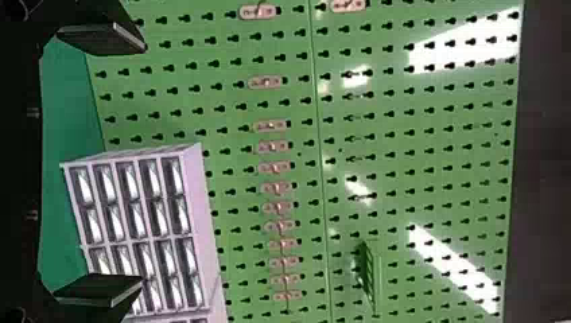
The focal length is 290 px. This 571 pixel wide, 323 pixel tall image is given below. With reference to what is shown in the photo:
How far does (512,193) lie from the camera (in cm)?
82.6

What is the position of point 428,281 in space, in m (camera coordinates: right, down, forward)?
(0.394, 0.323, 0.784)

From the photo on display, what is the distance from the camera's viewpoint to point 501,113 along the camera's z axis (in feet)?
2.32

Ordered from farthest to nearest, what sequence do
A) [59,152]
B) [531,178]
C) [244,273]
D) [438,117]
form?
1. [531,178]
2. [244,273]
3. [438,117]
4. [59,152]

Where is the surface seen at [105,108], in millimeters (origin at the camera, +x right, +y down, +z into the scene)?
(-400, -124, 647)

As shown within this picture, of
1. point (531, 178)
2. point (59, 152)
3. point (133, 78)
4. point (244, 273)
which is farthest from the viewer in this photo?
point (531, 178)

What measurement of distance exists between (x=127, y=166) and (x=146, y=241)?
0.15 m

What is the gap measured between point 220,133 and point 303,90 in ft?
0.71

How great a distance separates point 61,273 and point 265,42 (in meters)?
0.60

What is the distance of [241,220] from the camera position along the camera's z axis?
71.8 cm

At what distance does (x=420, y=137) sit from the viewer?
70.7 cm

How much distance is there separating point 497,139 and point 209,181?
72.0 cm

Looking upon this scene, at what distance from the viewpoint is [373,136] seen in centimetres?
70.5

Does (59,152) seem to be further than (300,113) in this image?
No

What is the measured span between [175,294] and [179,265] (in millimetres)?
63

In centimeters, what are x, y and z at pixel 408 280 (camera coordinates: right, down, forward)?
(34.1, 32.1, 79.1)

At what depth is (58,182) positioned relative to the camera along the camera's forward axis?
0.52 meters

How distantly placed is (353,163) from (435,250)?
33.5cm

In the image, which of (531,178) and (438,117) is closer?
(438,117)

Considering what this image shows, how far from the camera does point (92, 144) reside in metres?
0.62

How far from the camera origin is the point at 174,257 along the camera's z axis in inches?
22.11

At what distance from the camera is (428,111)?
71.0cm

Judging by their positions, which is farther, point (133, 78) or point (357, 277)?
point (357, 277)
